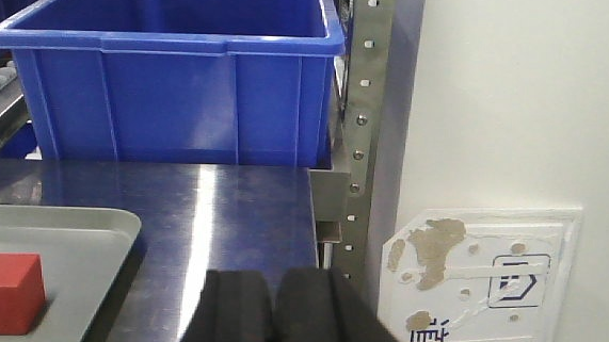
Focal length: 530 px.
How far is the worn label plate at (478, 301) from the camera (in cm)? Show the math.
Physical span ≈ 30.3 cm
Edge pixels: (380, 278), (557, 320)
Span in the image = √((557 − 380)² + (320 − 278)²) = 182 px
Distance = focal length × physical span / span in the image = 530 × 30.3 / 182 = 88.2 cm
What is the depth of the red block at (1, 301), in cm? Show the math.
Physical span ≈ 4.7 cm
Edge pixels: (1, 253), (1, 335)
Span in the image = 335 − 253 = 82 px
Distance = focal length × physical span / span in the image = 530 × 4.7 / 82 = 30.4 cm
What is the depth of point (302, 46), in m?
0.492
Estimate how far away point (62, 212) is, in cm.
42.0
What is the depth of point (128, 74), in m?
0.523
